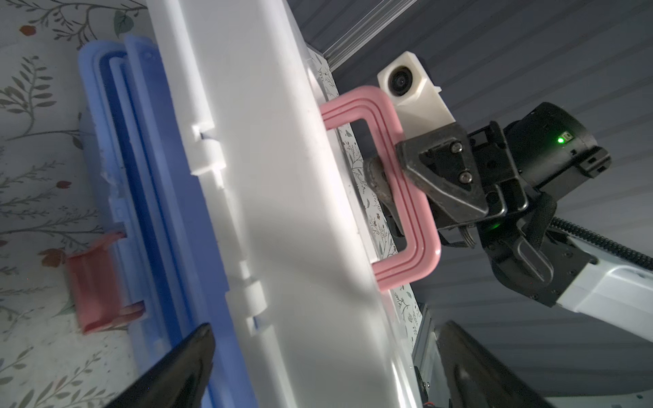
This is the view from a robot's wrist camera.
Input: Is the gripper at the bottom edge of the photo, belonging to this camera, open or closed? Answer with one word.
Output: Open
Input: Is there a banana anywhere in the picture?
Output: No, there isn't.
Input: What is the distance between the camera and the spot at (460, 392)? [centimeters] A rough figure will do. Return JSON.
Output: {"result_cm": 8}
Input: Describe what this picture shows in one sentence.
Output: A robot arm on the right reaches to the pink handle of a white plastic case, which stands next to a blue case with a reddish handle on a surface with a leafy pattern.
